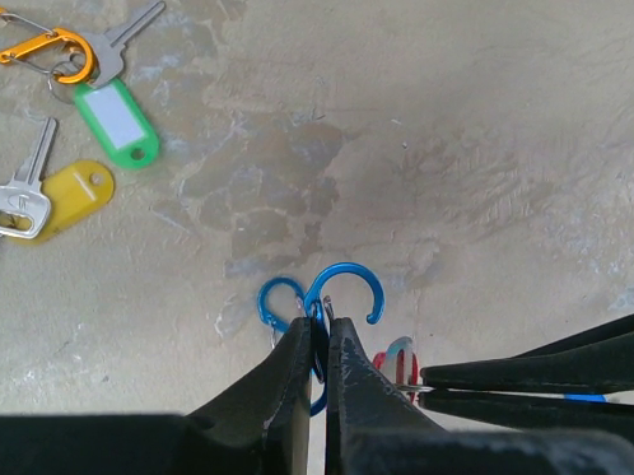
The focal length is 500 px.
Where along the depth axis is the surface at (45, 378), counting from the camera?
218 mm.

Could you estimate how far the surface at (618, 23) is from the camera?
294 mm.

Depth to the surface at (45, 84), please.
224 mm.

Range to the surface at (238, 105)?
242 mm.

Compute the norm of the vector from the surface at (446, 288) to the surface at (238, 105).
141 mm.

